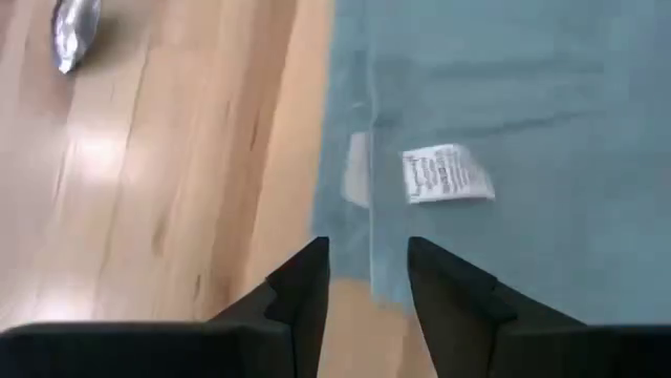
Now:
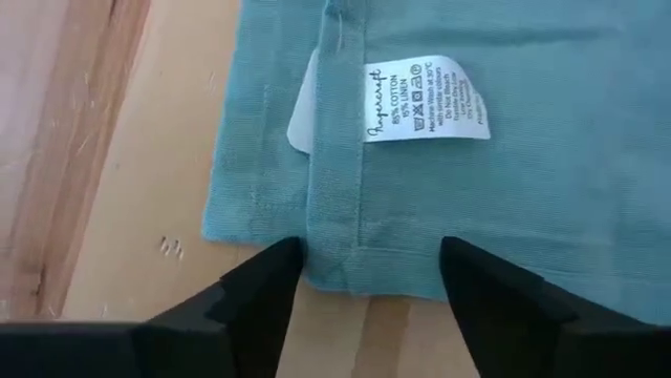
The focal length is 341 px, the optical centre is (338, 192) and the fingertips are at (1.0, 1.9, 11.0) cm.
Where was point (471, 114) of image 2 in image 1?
[480, 181]
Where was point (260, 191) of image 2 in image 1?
[341, 238]
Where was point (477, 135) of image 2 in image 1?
[485, 195]
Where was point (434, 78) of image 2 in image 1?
[453, 158]
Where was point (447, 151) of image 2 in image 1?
[468, 209]
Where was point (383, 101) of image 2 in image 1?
[418, 175]
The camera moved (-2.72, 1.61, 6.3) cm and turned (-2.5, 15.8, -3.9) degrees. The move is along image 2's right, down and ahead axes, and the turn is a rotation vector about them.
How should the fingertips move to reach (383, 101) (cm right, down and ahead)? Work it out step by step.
Match in image 1: (418, 175)
Lens distortion: small
With the camera's turn undone = (418, 175) rotated by (2.5, -15.8, 3.9) degrees = (324, 163)
Parallax in y = 163 - 101 = 62 px
Pixels from centre = 163 - 192 = -29 px
Depth = (focal length * move down - pixels from centre * move ahead) / parallax = (341 * 1.61 - (-29) * 6.3) / 62 = (549.01 - (-182.7)) / 62 = 731.71 / 62 = 11.8 cm
Right of the camera = (x - centre x) * depth / focal length = (383 - 338) * 11.8 / 341 = 1.6 cm
Down from the camera = (y - centre y) * depth / focal length = (101 - 192) * 11.8 / 341 = -3.1 cm
Offset = (right, down, depth) - fingertips = (1.6, -3.1, 11.8) - (1.0, 1.9, 11.0) = (0.6, -5.0, 0.8) cm
Is that point where the fingertips would close? no
